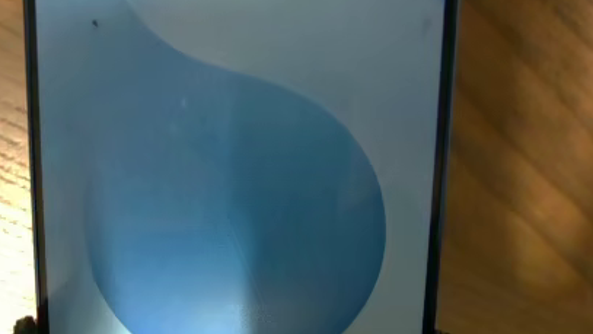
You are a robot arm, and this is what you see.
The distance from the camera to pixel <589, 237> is 0.175 metres.
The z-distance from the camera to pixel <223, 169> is 0.078 metres.
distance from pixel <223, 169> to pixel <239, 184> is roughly 0.004 metres
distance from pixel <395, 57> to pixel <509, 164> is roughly 0.088 metres
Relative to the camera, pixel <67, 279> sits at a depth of 0.077 metres.
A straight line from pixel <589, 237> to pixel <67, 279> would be 0.171 metres long.
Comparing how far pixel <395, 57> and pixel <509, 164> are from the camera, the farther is pixel <509, 164>.
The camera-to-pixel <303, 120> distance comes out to 0.079 metres.
